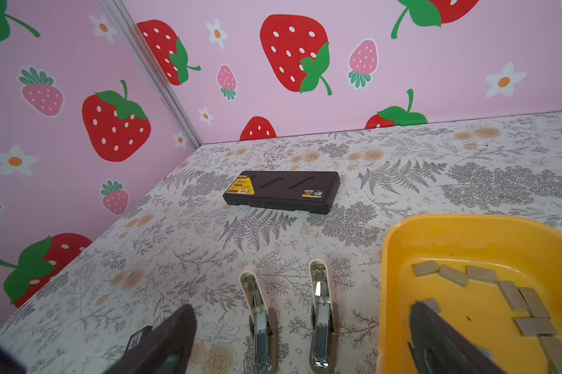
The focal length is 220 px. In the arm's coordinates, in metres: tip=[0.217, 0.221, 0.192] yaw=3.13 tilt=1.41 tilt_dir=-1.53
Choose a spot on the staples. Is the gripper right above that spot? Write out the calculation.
Staples: at (523, 298)
Spot straight below the gripper: below the picture
Offset right in the picture ~ 0.180 m
Offset up in the picture ~ 0.069 m
Picture right, in the arm's axes = (cos(yaw), sin(yaw)) = (cos(3.13), sin(3.13)) = (-1.000, 0.012)
Picture up, in the arm's axes = (-sin(yaw), cos(yaw)) = (-0.012, -1.000)
Move = offset right * picture right + offset up * picture up = 0.180 * (-1.000, 0.012) + 0.069 * (-0.012, -1.000) = (-0.181, -0.067) m
Goal = tip + move = (0.217, 0.221) + (-0.181, -0.067) = (0.036, 0.154) m
Length of the move = sqrt((-0.181)**2 + (-0.067)**2) = 0.193 m
Lined up (within 0.02 m)? 0.193 >= 0.02, so no
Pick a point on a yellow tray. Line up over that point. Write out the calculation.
Yellow tray: at (476, 238)
Spot straight below the gripper: below the picture
Offset right in the picture ~ 0.163 m
Offset up in the picture ~ 0.122 m
Picture right, in the arm's axes = (cos(yaw), sin(yaw)) = (cos(3.13), sin(3.13)) = (-1.000, 0.012)
Picture up, in the arm's axes = (-sin(yaw), cos(yaw)) = (-0.012, -1.000)
Move = offset right * picture right + offset up * picture up = 0.163 * (-1.000, 0.012) + 0.122 * (-0.012, -1.000) = (-0.164, -0.120) m
Goal = tip + move = (0.217, 0.221) + (-0.164, -0.120) = (0.053, 0.101) m
Length of the move = sqrt((-0.164)**2 + (-0.120)**2) = 0.203 m
Lined up before moving (within 0.02 m)? 0.203 >= 0.02, so no
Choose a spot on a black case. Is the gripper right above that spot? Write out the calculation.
Black case: at (281, 190)
Spot straight below the gripper: below the picture
Offset right in the picture ~ -0.085 m
Offset up in the picture ~ 0.309 m
Picture right, in the arm's axes = (cos(yaw), sin(yaw)) = (cos(3.13), sin(3.13)) = (-1.000, 0.012)
Picture up, in the arm's axes = (-sin(yaw), cos(yaw)) = (-0.012, -1.000)
Move = offset right * picture right + offset up * picture up = -0.085 * (-1.000, 0.012) + 0.309 * (-0.012, -1.000) = (0.081, -0.310) m
Goal = tip + move = (0.217, 0.221) + (0.081, -0.310) = (0.298, -0.089) m
Length of the move = sqrt(0.081**2 + (-0.310)**2) = 0.320 m
Lined up (within 0.02 m)? 0.320 >= 0.02, so no
